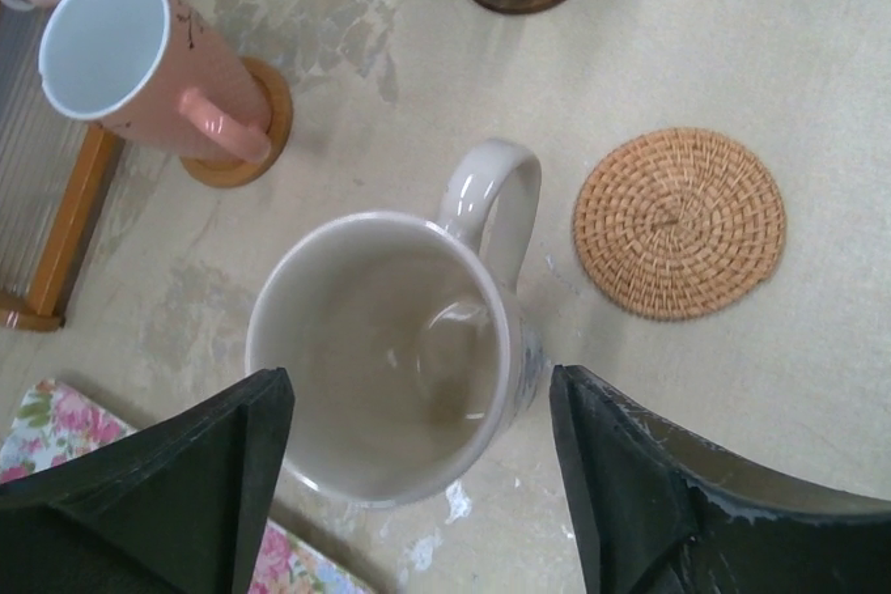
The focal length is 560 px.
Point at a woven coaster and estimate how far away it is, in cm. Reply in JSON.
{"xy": [679, 223], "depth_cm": 28.0}
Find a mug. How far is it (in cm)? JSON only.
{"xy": [380, 359], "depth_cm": 26.6}
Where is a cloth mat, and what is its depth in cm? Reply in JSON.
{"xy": [59, 431], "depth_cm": 38.4}
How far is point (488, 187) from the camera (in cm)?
18.8
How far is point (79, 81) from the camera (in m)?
0.291
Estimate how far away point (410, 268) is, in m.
0.230
